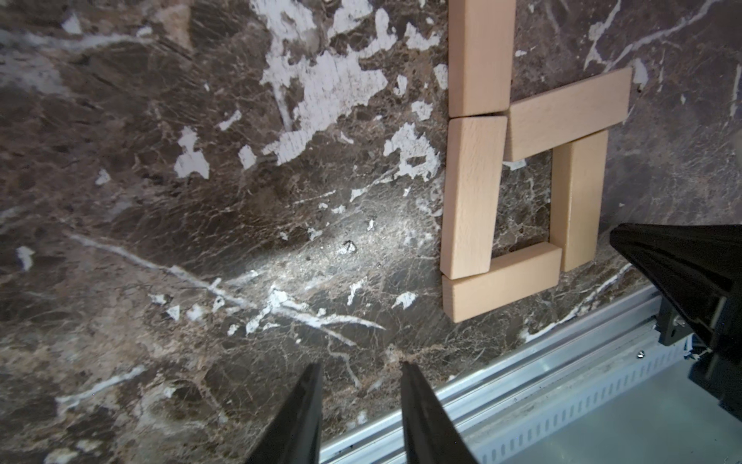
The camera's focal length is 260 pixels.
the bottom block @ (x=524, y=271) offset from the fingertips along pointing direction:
0.09 m
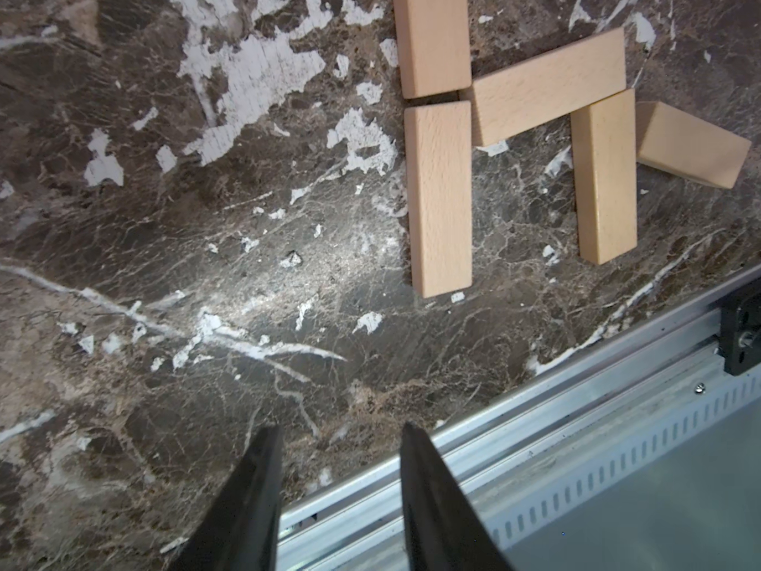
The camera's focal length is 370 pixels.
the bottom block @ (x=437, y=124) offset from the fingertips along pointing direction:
0.11 m
